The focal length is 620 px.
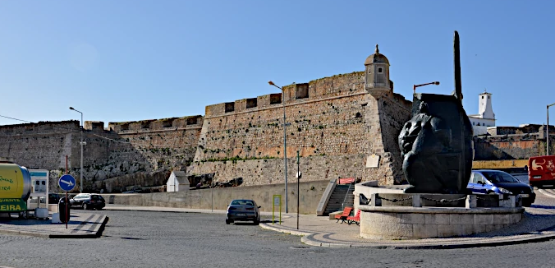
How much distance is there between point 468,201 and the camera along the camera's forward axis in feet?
49.0

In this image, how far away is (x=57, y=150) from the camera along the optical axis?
6244 cm

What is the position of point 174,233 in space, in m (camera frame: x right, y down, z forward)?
(-3.29, 3.19, 19.68)

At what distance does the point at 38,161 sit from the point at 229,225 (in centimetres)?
4542

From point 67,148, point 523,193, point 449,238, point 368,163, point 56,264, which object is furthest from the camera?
point 67,148

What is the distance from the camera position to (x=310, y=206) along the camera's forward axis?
33.3 metres

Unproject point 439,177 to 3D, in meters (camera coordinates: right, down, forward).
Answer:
(4.32, 1.15, 16.39)

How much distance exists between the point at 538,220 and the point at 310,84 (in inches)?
1170

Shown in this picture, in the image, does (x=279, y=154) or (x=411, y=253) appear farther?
(x=279, y=154)

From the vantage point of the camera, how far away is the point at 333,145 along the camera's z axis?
4206 cm

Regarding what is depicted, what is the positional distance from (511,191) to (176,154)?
40168 millimetres

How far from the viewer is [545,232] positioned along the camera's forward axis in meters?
14.3

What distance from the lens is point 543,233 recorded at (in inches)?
553

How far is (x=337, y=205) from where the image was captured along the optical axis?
3058cm

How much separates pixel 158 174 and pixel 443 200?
148ft

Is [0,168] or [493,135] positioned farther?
[493,135]

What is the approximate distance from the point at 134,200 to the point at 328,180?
1812 cm

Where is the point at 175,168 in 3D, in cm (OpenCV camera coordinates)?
(-941, 321, 5666)

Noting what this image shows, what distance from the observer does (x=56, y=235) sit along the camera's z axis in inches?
705

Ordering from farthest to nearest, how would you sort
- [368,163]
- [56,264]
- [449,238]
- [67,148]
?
[67,148]
[368,163]
[449,238]
[56,264]

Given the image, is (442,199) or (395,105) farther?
(395,105)

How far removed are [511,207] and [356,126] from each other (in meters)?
25.1

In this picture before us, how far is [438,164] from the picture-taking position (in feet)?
53.9
